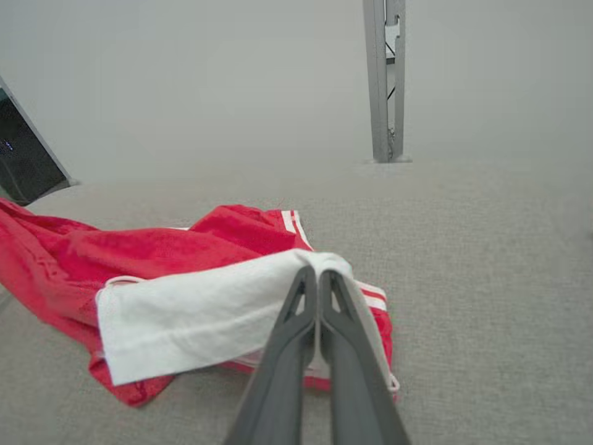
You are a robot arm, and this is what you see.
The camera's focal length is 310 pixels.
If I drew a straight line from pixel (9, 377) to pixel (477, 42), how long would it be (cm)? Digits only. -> 74.7
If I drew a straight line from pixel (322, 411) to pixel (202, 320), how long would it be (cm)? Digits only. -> 9.5
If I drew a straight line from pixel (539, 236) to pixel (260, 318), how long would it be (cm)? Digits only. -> 24.2
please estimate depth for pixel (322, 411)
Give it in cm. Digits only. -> 16.4
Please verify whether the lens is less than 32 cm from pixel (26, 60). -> no
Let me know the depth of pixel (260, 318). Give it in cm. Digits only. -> 12.2
